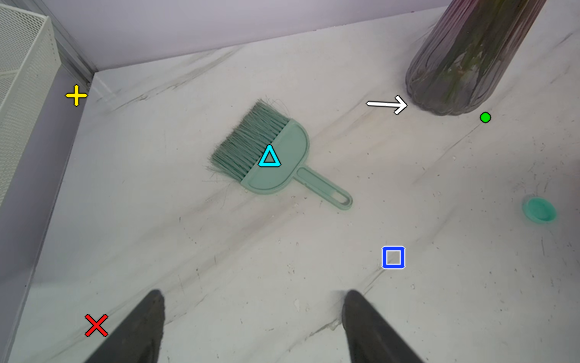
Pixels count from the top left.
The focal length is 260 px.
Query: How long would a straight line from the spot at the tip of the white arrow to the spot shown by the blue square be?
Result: 20.6 cm
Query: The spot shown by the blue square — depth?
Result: 31.6 cm
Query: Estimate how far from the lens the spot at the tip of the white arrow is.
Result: 39.5 cm
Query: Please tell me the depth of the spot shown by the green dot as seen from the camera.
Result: 38.2 cm
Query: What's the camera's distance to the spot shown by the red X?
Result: 29.2 cm
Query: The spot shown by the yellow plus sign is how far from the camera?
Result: 44.1 cm
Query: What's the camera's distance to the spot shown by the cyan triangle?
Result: 36.2 cm
